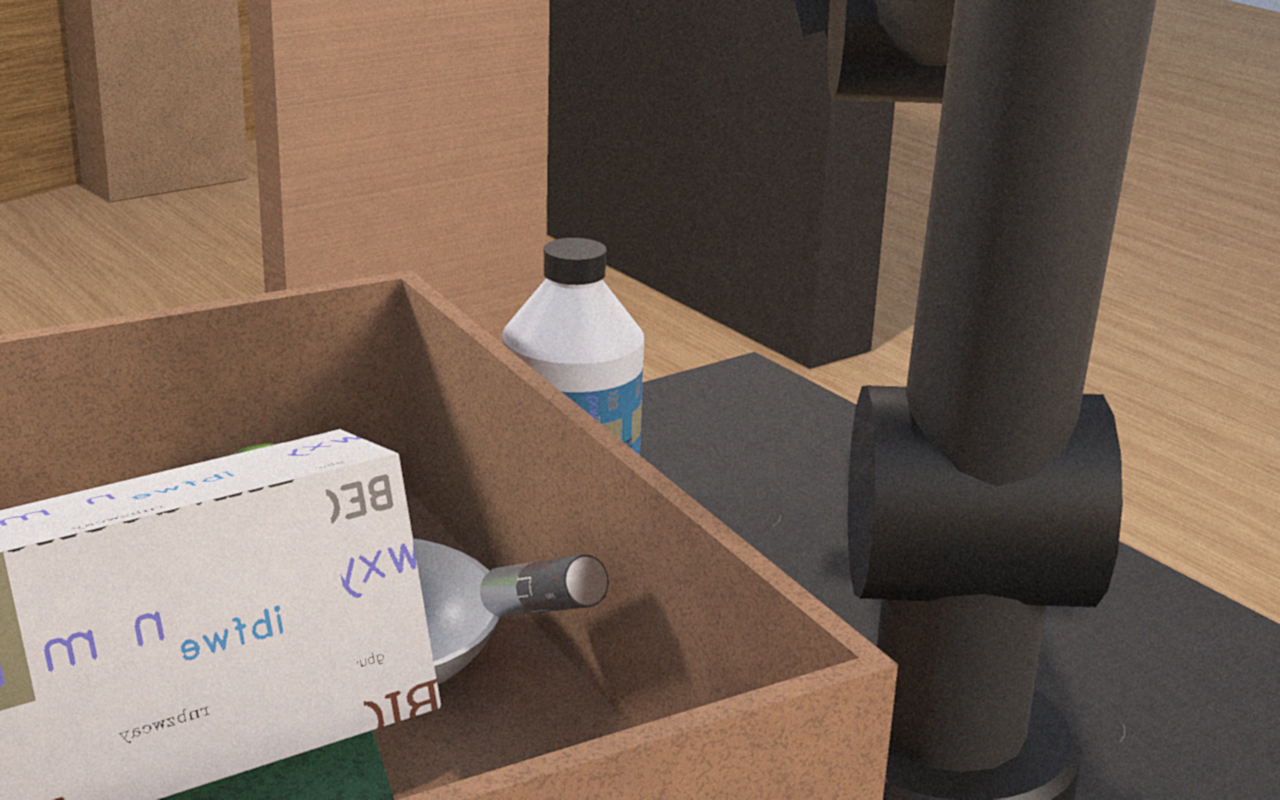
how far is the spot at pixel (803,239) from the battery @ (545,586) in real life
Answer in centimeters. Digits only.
200
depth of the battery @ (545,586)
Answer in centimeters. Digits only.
70
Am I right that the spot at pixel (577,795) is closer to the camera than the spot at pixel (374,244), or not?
yep
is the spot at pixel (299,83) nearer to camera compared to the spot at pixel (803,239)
yep
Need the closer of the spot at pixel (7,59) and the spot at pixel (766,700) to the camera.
spot at pixel (766,700)
